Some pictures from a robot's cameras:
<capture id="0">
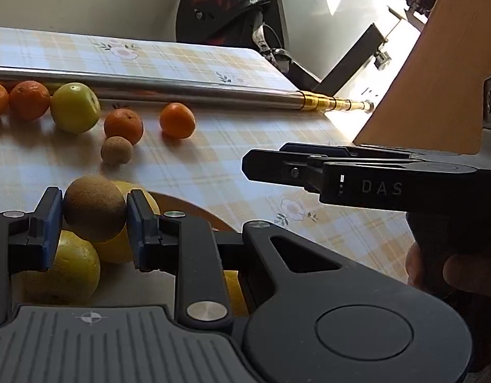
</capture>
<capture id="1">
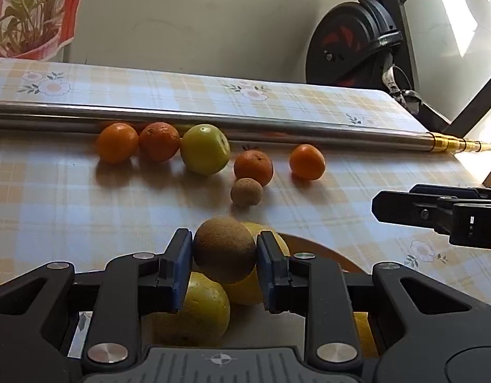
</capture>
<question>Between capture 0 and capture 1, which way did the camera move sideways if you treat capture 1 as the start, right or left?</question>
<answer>right</answer>
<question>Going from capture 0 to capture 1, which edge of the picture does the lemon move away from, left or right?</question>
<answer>left</answer>
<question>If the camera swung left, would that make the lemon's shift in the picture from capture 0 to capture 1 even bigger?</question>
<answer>yes</answer>
